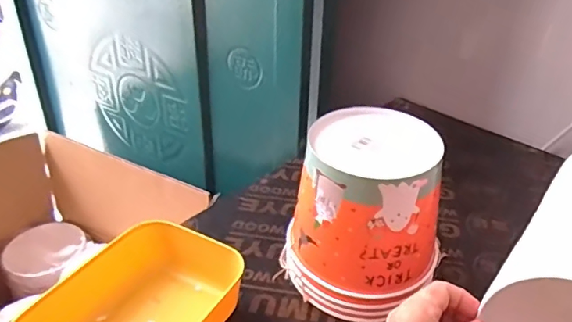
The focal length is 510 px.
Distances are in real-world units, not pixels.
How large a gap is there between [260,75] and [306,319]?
0.424 meters

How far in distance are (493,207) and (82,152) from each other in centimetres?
91.3

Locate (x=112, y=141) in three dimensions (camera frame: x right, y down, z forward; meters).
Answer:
(-0.371, -0.043, 1.114)

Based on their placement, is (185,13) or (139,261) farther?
(185,13)

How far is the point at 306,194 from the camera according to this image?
501 mm

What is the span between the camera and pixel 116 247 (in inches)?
20.62

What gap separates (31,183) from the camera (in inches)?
44.82

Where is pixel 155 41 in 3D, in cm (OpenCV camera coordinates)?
(-22.6, -20.9, 90.1)

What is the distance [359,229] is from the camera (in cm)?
46.4

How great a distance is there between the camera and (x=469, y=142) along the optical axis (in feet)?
2.824

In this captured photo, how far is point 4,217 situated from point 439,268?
3.108 ft

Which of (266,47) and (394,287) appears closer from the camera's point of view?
(394,287)

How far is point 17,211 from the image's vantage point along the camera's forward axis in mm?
1147

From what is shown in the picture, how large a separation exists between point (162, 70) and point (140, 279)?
472mm

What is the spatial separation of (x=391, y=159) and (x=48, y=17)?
85.6 centimetres

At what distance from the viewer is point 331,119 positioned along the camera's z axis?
519 millimetres

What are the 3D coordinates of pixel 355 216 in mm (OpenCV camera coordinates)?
(65, 51, 459)

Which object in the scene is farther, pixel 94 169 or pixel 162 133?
pixel 94 169

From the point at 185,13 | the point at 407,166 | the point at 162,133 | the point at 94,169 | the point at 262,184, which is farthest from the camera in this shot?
the point at 94,169

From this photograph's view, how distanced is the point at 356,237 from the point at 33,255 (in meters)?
0.931

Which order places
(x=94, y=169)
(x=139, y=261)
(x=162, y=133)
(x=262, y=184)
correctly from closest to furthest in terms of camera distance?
(x=139, y=261) → (x=262, y=184) → (x=162, y=133) → (x=94, y=169)

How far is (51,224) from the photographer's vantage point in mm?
1199

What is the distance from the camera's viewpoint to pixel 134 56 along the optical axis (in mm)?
924
